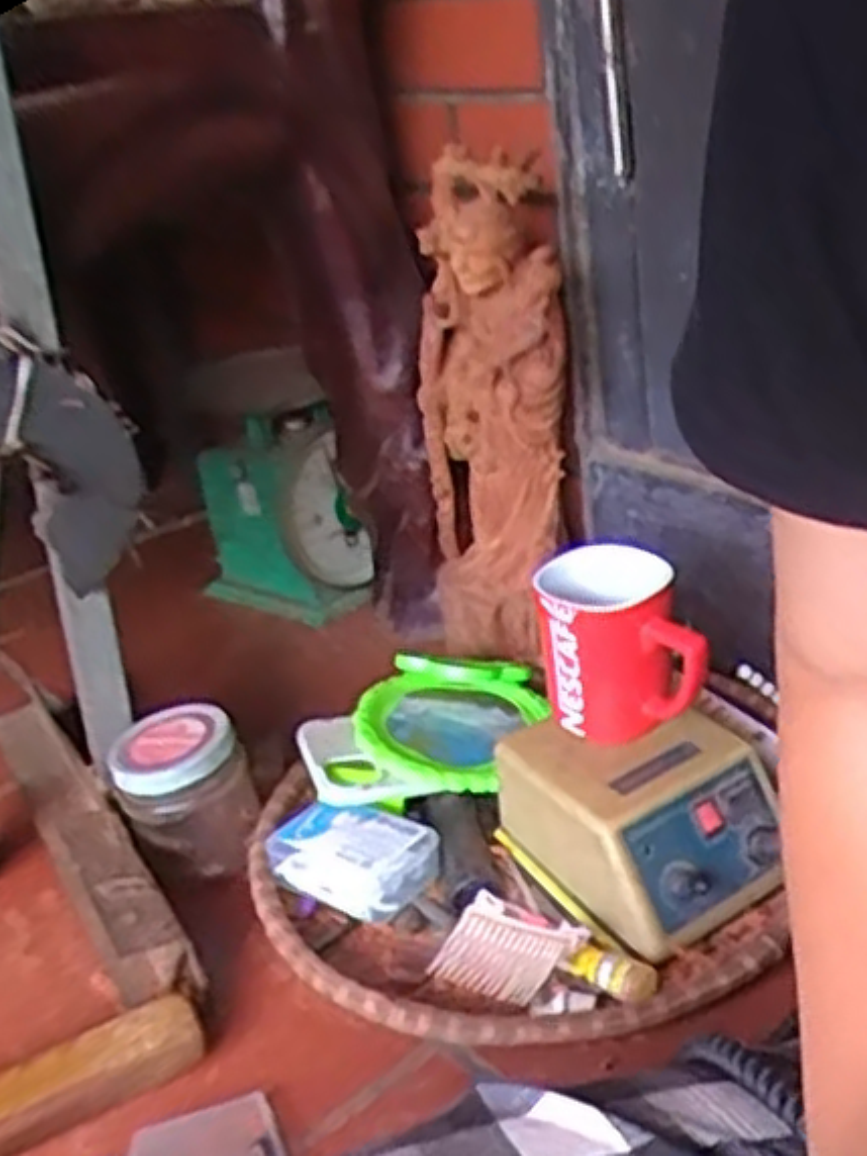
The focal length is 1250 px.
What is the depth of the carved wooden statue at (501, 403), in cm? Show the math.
Edge pixels: (494, 155), (491, 657)
True size: about 34.9 cm
Size in pixels = sqrt((494 - 491)^2 + (657 - 155)^2) = 502 px
Distance = focal length * true size / size in pixels = 1250 * 34.9 / 502 = 86.9 cm
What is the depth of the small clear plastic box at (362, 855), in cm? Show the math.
Edge pixels: (274, 830), (427, 892)
True size: about 9.4 cm
Size in pixels = sqrt((427 - 274)^2 + (892 - 830)^2) = 165 px
Distance = focal length * true size / size in pixels = 1250 * 9.4 / 165 = 71.2 cm
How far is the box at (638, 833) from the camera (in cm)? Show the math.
Edge pixels: (499, 824), (778, 824)
True size: about 15.9 cm
Size in pixels = 778 - 499 = 279 px
Distance = focal length * true size / size in pixels = 1250 * 15.9 / 279 = 71.2 cm
